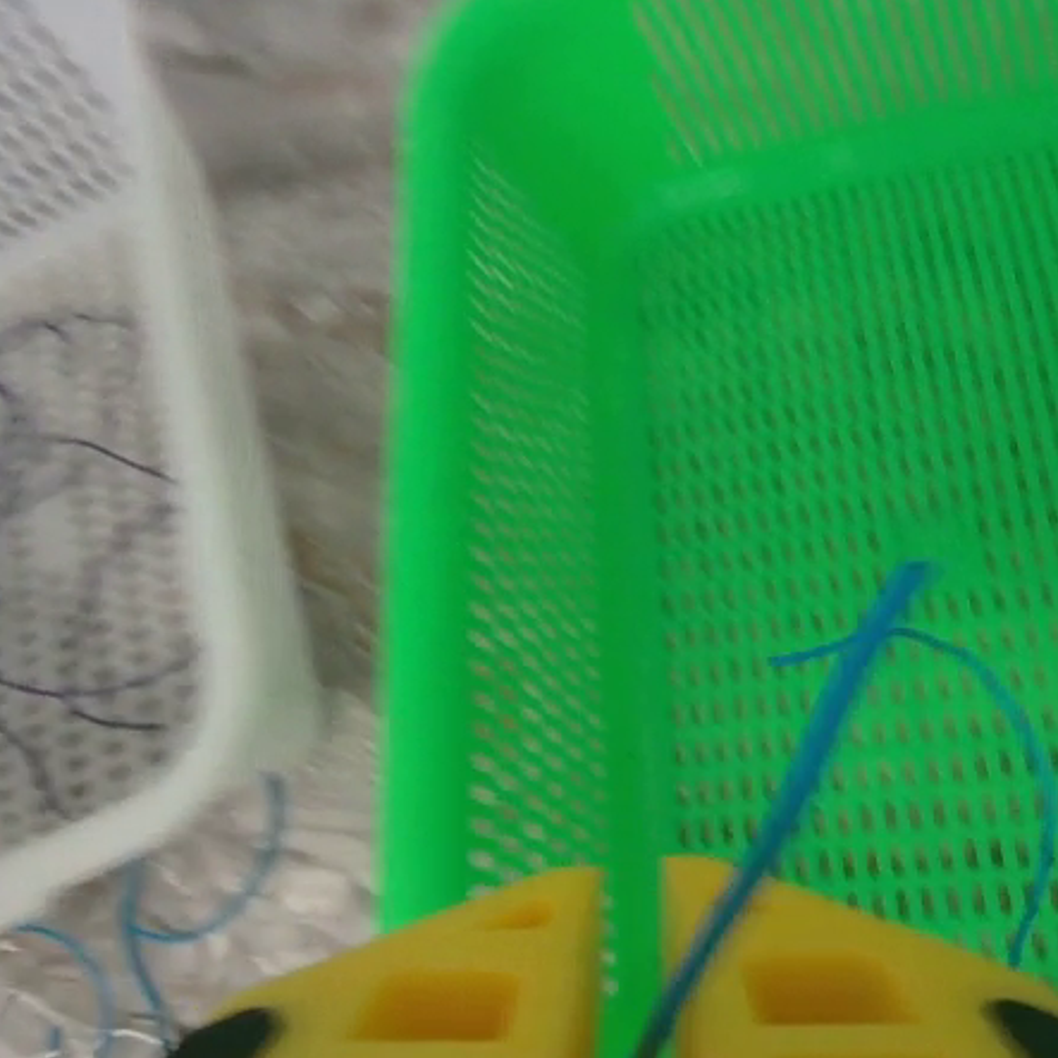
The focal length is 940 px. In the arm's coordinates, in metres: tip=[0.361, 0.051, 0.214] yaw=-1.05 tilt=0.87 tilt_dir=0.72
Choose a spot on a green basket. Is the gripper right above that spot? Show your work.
Green basket: at (505, 457)
Spot straight below the gripper: (786, 930)
Error right in the picture: about -0.059 m
Error up in the picture: about 0.118 m
Picture right, in the arm's axes = (cos(yaw), sin(yaw)) = (cos(-1.05), sin(-1.05)) = (0.498, -0.867)
Picture up, in the arm's axes = (-sin(yaw), cos(yaw)) = (0.867, 0.498)
Move = error right * picture right + error up * picture up = -0.059 * (0.498, -0.867) + 0.118 * (0.867, 0.498) = (0.073, 0.110) m
Target = tip + move = (0.361, 0.051) + (0.073, 0.110) = (0.434, 0.161) m
Length of the move = sqrt(0.073^2 + 0.110^2) = 0.132 m
Lined up (within 0.02 m)? 0.132 >= 0.02, so no
